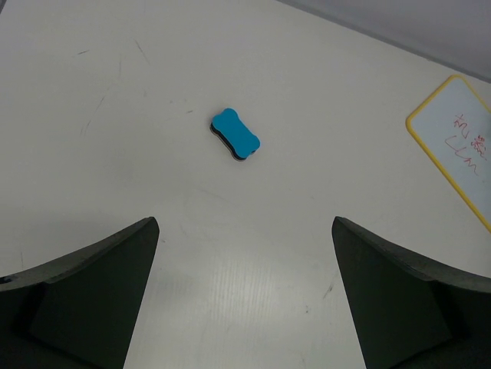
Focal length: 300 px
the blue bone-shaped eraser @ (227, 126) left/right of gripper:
left
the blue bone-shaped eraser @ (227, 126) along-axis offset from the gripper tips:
24.9 centimetres
